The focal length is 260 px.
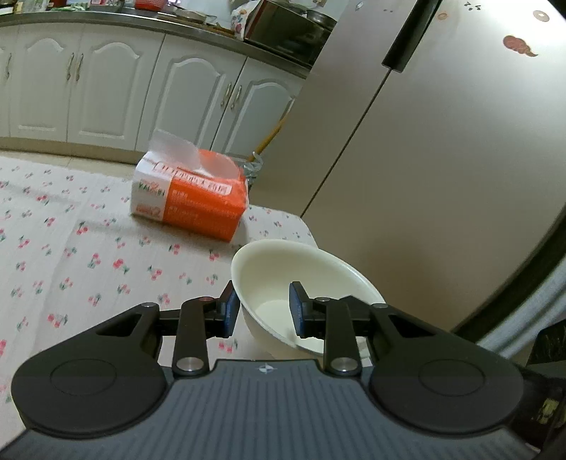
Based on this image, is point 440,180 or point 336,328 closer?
point 336,328

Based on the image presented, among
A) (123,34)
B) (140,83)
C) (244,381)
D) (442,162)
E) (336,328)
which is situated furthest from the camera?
(140,83)

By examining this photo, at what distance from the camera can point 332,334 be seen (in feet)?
0.24

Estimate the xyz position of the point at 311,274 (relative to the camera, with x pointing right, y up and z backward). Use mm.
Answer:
(28, -37, -178)

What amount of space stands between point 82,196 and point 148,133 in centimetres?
92.8

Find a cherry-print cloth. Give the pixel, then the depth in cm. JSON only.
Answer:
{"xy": [71, 248], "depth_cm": 17.6}

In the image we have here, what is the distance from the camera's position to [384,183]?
47.5 cm

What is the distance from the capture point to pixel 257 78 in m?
1.00

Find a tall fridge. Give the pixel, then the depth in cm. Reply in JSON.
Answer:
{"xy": [442, 159], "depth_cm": 35.6}

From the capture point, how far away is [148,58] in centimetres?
79.4

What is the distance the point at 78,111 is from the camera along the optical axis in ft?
2.66

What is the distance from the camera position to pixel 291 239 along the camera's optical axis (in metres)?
0.33

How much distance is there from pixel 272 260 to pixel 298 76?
1.11 m

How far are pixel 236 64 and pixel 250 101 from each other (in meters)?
0.19

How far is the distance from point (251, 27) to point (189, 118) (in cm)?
50.8

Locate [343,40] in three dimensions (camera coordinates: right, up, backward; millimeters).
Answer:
(211, 526, -606)

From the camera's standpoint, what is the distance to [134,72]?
809mm

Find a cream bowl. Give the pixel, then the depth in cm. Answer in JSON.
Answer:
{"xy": [283, 269], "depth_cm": 17.4}

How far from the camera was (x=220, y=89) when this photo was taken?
0.99 metres

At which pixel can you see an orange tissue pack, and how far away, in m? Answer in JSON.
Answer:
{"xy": [191, 198], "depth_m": 0.226}

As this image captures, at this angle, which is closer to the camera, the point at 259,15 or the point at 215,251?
the point at 215,251
